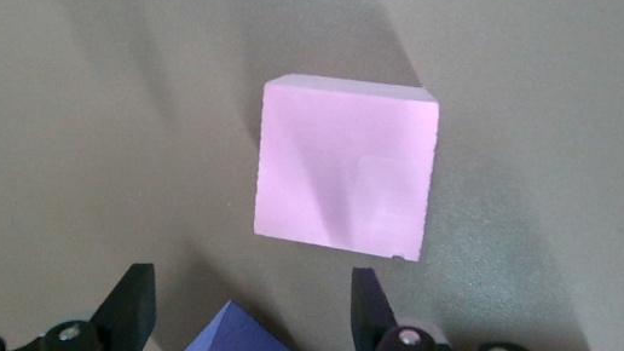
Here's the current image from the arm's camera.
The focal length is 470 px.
The pink block near column 346, row 145 — how far ahead of the fingertips along the approach axis?
Approx. 1.3 centimetres.
How much up-down offset separates the pink block near column 346, row 145 from the TCP's approach line in the tool frame?
Up 5.3 centimetres.
To get my fingers lined up with the pink block near column 346, row 145, which way and how far do I move sideways?
Right 3.4 centimetres.
